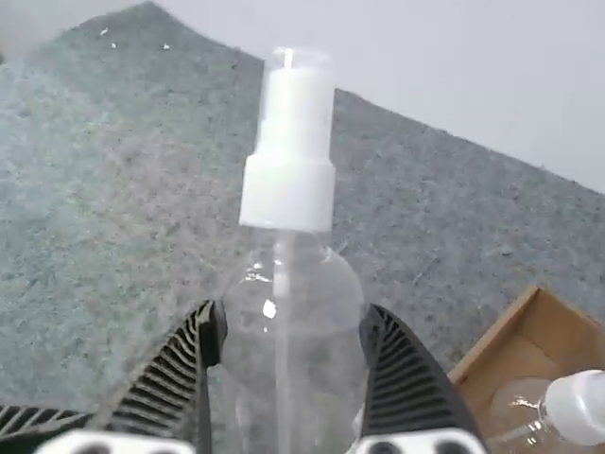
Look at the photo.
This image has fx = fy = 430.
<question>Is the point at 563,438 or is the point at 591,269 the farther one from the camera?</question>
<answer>The point at 591,269.</answer>
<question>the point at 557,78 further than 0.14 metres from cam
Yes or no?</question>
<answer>Yes.</answer>
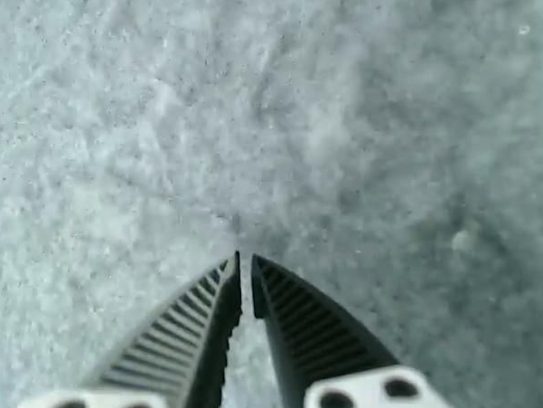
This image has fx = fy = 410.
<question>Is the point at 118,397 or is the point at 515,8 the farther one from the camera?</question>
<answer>The point at 515,8.</answer>
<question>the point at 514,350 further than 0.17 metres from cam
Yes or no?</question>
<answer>No.</answer>
